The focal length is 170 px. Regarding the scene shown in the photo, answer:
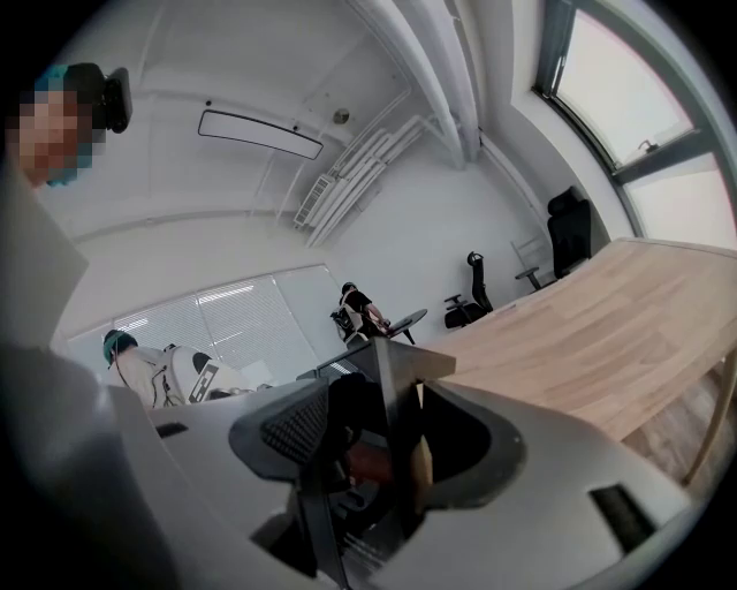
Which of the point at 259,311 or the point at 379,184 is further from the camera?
the point at 379,184

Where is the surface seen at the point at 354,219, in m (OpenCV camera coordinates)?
(-0.298, -1.312, 2.847)

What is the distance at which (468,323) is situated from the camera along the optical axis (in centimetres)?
182.2

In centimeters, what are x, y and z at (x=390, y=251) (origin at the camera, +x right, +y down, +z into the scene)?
(29.9, -67.4, 261.2)

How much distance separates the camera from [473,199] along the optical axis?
6.153 feet

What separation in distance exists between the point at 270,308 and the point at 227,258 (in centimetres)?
95.6

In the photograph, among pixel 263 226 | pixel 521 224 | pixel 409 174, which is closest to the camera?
pixel 521 224

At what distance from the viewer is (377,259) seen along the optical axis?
108.17 inches

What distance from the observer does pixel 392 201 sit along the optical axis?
245.1 cm

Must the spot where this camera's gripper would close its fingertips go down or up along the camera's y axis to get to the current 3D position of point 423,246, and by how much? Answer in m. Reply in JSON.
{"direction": "up", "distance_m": 0.756}

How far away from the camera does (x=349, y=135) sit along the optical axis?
1838 mm

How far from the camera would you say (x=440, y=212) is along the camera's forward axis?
7.031 ft

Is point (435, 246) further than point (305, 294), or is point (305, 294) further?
point (305, 294)

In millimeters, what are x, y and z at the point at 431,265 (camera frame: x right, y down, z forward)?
(837, -423, 2350)

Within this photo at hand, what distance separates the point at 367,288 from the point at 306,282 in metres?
1.01

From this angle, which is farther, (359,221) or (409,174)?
(359,221)

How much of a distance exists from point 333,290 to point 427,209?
6.510 feet

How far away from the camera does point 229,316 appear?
5.831ft

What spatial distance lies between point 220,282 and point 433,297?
2906mm

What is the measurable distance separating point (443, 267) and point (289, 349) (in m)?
2.32

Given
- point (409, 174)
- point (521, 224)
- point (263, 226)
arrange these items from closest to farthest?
point (521, 224), point (409, 174), point (263, 226)

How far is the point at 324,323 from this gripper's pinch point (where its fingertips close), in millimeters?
2609

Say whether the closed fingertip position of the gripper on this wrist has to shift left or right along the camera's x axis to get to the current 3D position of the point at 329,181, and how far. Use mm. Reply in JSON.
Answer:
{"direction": "left", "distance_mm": 561}

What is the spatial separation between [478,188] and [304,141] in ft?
6.77

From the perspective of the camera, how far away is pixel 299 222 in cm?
250.3

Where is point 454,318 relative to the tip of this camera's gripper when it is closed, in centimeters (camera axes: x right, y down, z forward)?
(98.9, 21.8, 184.0)

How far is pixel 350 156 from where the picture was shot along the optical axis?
6.962 feet
